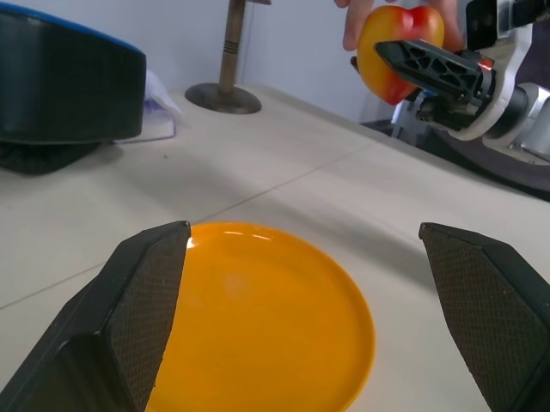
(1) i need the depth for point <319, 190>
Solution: The estimated depth of point <319, 190> from the camera is 18.7 inches.
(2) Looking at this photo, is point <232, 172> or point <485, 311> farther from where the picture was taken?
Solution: Of point <232, 172> and point <485, 311>, the one sitting further away is point <232, 172>.
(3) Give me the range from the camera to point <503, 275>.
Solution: The camera is separated from point <503, 275> by 2.6 inches.
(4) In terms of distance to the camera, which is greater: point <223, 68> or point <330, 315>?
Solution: Between point <223, 68> and point <330, 315>, the object deeper in the scene is point <223, 68>.
